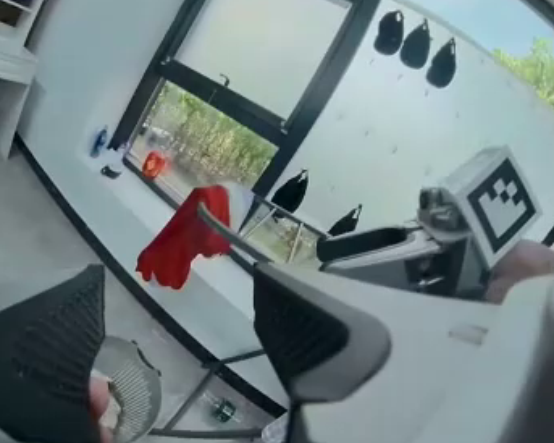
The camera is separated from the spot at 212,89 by 112 cm.
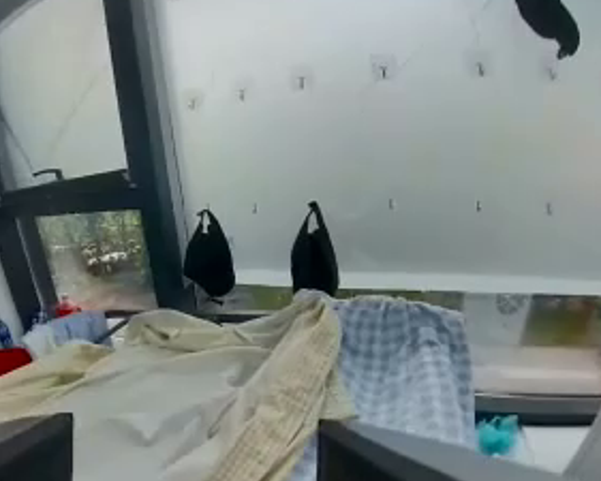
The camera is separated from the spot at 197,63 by 81 cm.
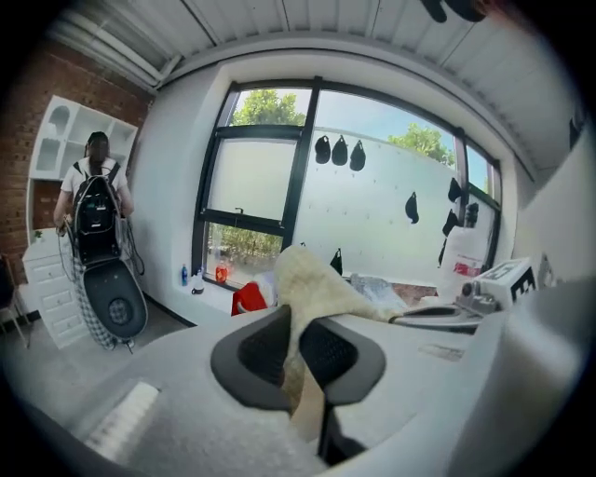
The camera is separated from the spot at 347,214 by 113 cm.
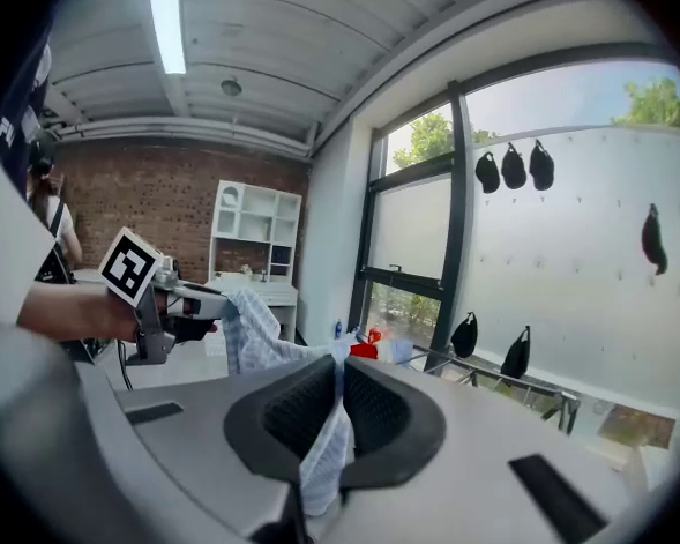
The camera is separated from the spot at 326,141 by 213 cm.
